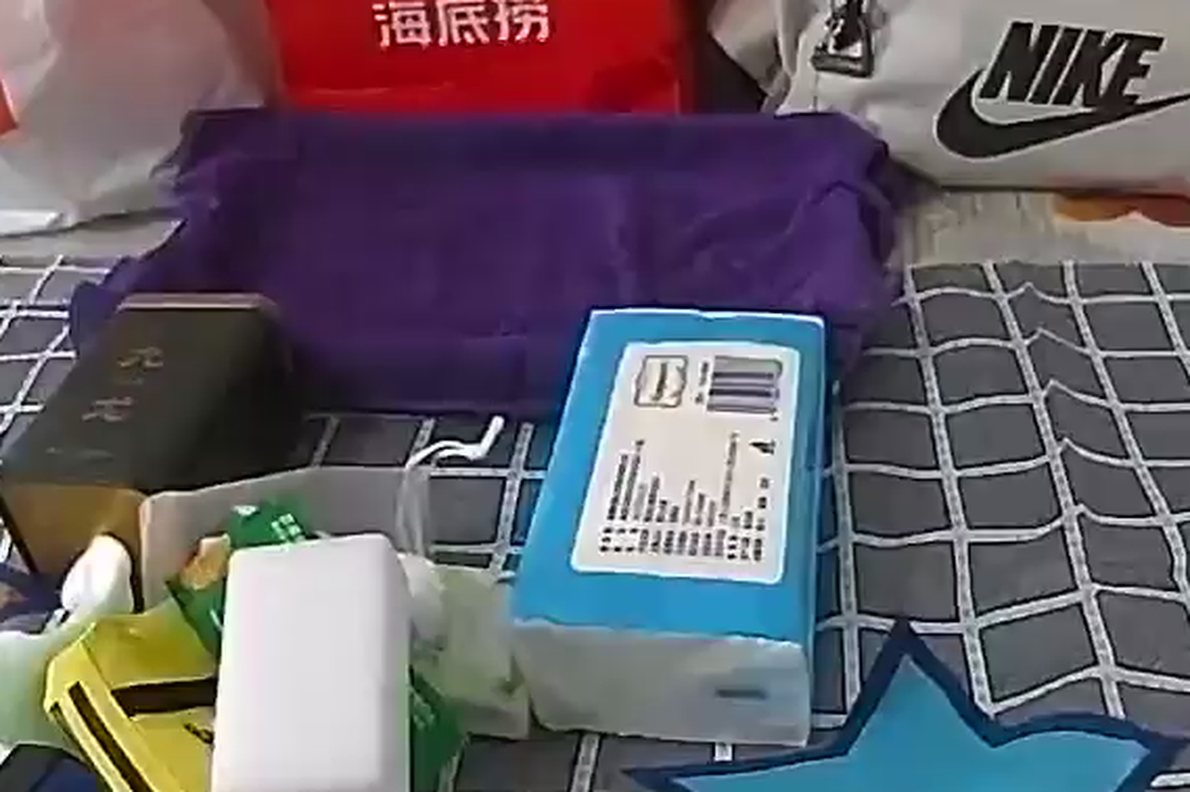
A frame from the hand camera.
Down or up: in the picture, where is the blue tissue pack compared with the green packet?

up

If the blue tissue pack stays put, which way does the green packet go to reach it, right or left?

right

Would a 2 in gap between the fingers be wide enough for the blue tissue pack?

no

